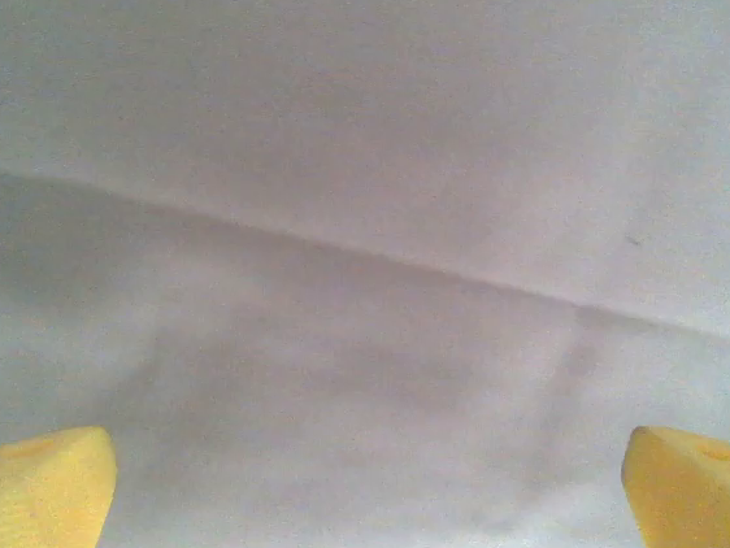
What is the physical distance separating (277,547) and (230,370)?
6.0 centimetres

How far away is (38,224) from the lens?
0.371 feet

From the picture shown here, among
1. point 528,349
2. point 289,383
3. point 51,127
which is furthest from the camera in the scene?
point 528,349

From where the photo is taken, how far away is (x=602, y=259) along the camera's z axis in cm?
16.5

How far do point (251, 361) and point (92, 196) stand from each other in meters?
0.056

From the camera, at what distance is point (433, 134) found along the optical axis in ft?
0.448

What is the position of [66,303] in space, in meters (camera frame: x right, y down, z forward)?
(-0.070, 0.007, 0.119)

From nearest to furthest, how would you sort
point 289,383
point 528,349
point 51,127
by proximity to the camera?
1. point 51,127
2. point 289,383
3. point 528,349

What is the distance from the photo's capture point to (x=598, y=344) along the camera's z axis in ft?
0.568

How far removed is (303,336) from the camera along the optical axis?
139 mm

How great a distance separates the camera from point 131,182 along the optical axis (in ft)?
0.384

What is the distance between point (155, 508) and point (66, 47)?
0.384ft

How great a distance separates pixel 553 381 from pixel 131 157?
0.143 meters

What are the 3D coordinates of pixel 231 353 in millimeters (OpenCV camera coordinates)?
(-35, 21, 134)

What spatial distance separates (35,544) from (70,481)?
0.033 ft

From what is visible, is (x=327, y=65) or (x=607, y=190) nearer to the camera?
(x=327, y=65)

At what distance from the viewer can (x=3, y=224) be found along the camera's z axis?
11.1 centimetres

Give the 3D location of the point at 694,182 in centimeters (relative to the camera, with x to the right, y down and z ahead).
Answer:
(11.0, -3.1, 16.9)

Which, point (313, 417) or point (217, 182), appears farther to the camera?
point (313, 417)

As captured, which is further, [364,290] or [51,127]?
[364,290]

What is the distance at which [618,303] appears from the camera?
0.171 meters

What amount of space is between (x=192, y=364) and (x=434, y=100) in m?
0.094

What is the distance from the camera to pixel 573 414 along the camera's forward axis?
6.98 inches
